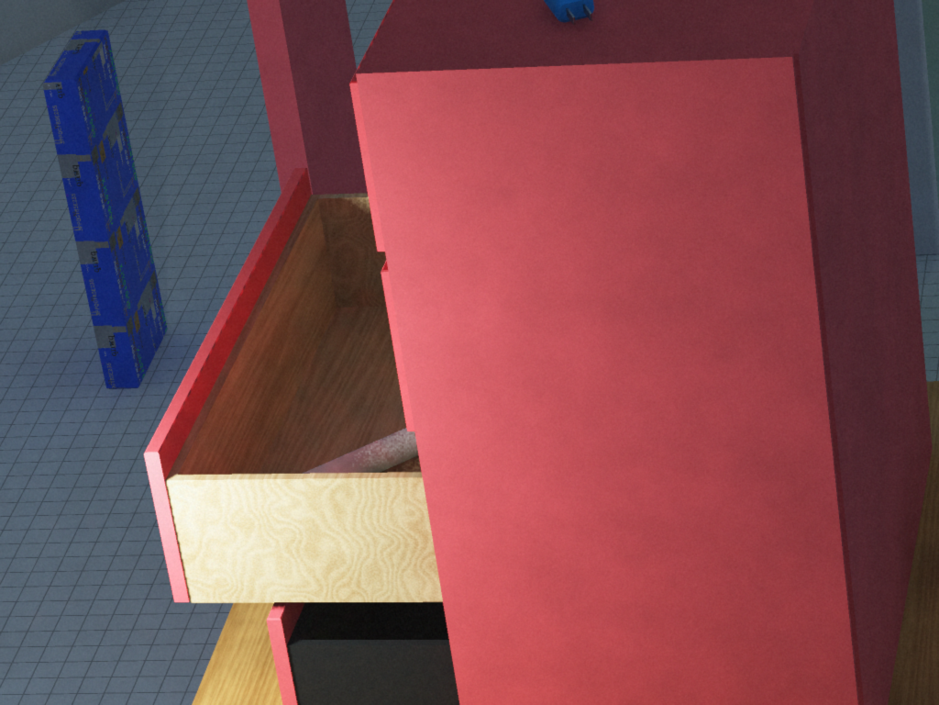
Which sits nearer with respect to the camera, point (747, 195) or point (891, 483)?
point (747, 195)

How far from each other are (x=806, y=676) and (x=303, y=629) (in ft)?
1.345

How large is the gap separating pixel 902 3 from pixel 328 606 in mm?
2552

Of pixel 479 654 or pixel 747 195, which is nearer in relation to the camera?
pixel 747 195

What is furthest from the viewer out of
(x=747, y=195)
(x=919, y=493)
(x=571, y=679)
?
(x=919, y=493)

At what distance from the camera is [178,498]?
282.9 cm

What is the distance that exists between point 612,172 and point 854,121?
28.4cm

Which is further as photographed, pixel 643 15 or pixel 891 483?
pixel 891 483

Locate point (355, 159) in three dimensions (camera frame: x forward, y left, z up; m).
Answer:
(4.567, 0.143, 0.242)

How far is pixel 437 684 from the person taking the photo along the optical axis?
2.868 metres

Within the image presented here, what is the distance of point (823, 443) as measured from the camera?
8.737 ft

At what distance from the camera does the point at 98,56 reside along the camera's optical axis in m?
5.331

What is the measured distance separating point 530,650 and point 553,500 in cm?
14.0

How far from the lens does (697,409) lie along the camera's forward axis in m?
2.670

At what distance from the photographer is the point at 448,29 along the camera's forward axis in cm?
263.5

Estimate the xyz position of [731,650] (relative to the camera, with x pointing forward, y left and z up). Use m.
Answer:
(2.771, -0.199, -0.227)

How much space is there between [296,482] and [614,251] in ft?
1.132

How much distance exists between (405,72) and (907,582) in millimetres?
742

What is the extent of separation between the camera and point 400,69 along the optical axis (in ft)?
8.478

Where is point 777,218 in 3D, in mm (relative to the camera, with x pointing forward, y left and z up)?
(2578, -218, 95)

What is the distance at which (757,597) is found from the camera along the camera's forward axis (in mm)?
2742

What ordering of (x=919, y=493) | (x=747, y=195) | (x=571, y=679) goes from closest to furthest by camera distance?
(x=747, y=195), (x=571, y=679), (x=919, y=493)

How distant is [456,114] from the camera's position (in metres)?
2.588
